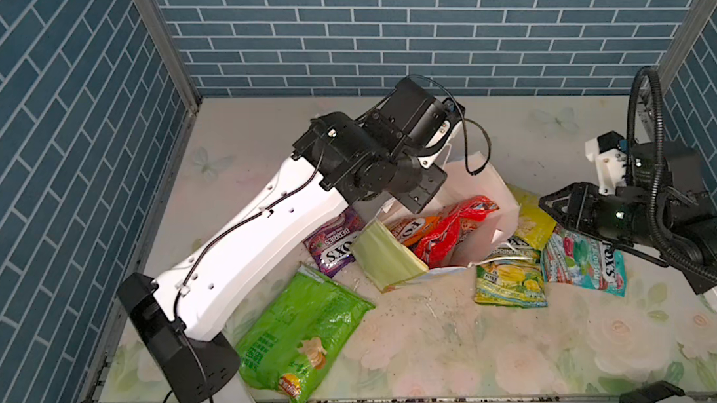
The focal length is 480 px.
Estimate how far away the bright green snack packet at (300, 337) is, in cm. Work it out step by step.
Opposite edges: (260, 308), (340, 366)
Actual size ≈ 17.3 cm
Size in the image = √((340 − 260)² + (366 − 308)²) = 99 px
Depth = focal length × actual size / size in the image = 480 × 17.3 / 99 = 83.9 cm
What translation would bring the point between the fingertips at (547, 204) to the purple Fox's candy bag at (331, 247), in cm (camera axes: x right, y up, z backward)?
-35.8, -11.2, -21.4
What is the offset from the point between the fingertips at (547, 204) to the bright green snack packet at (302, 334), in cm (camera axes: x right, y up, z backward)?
-39.1, -23.6, -9.6
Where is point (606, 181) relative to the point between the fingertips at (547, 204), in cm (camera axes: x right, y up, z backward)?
5.6, 4.0, 8.0
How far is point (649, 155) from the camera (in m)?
0.541
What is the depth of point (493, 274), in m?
0.903
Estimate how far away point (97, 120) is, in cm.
88.4
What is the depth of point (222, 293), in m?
0.423
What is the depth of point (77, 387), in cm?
84.0
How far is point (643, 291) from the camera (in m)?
0.917
